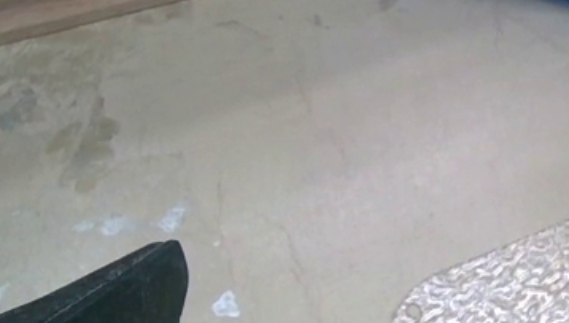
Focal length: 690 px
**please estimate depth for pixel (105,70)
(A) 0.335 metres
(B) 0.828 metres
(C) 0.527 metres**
C

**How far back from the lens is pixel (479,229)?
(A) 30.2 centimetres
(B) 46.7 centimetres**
B

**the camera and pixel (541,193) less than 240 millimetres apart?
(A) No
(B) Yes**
A

